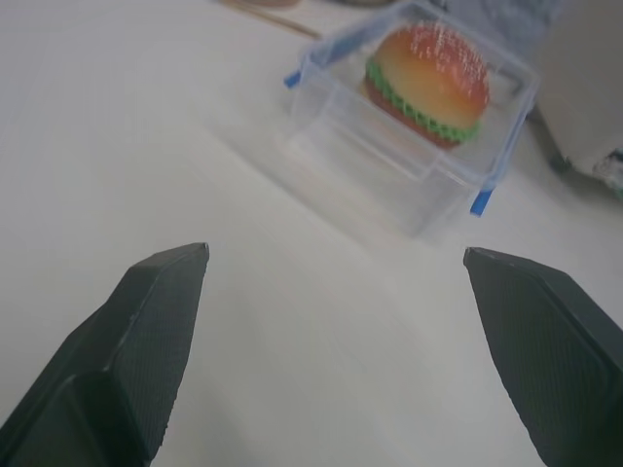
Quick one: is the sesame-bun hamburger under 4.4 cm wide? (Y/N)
N

